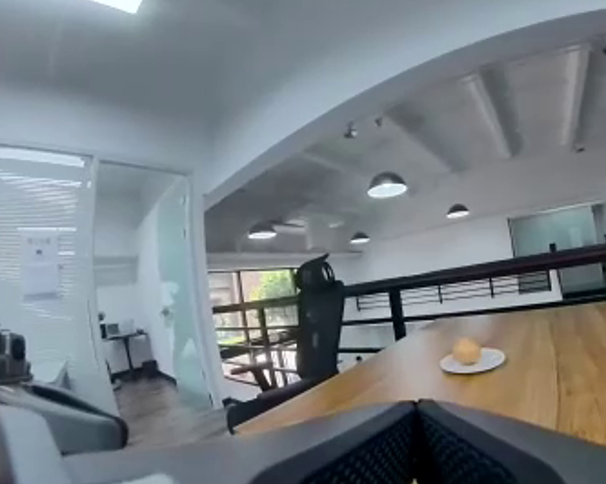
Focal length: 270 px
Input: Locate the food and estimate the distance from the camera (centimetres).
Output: (466, 350), 49 cm
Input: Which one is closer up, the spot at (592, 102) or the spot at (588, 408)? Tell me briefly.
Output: The spot at (588, 408) is closer to the camera.
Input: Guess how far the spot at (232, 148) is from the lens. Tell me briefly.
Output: Maybe 285 cm.
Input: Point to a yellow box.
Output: This photo doesn't show any yellow box.
